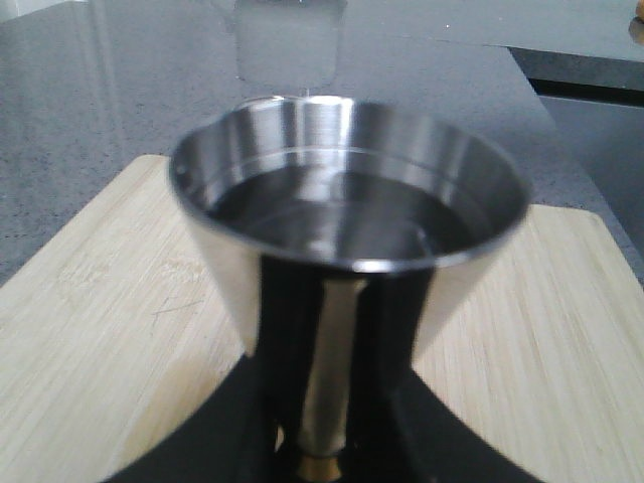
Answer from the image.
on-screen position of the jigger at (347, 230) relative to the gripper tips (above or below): Above.
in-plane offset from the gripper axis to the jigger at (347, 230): 0 cm to the right; 4 cm up.
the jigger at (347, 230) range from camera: 9 cm.
